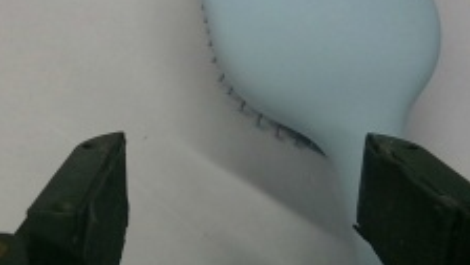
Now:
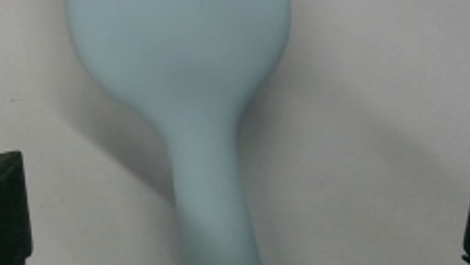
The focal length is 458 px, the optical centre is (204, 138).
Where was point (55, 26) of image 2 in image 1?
[182, 68]
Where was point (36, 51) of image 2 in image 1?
[167, 92]
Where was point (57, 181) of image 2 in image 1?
[201, 216]
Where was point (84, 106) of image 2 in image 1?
[220, 139]
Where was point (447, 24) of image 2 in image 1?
out of view
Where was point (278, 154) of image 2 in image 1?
hidden
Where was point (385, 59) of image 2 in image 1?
out of view
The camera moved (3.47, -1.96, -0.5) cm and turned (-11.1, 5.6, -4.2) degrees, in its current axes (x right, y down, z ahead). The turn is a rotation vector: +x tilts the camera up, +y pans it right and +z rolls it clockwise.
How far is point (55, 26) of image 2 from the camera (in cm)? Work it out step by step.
In image 1: (182, 68)
Lens distortion: small
With the camera's turn undone = (182, 68) rotated by (11.1, -5.6, 4.2) degrees = (143, -31)
Shift in x = 143 - 55 = 88 px
Pixels from centre = 143 - 204 = -61 px
Depth = (focal length · move right - pixels from centre · move ahead) / shift = (458 · 3.47 - (-61) · (-0.5)) / 88 = (1589.26 - 30.5) / 88 = 1558.76 / 88 = 17.7 cm
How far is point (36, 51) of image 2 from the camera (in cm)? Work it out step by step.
In image 1: (167, 92)
Lens distortion: small
With the camera's turn undone = (167, 92) rotated by (11.1, -5.6, 4.2) degrees = (126, -6)
Shift in x = 126 - 36 = 90 px
Pixels from centre = 126 - 204 = -78 px
Depth = (focal length · move right - pixels from centre · move ahead) / shift = (458 · 3.47 - (-78) · (-0.5)) / 90 = (1589.26 - 39) / 90 = 1550.26 / 90 = 17.2 cm
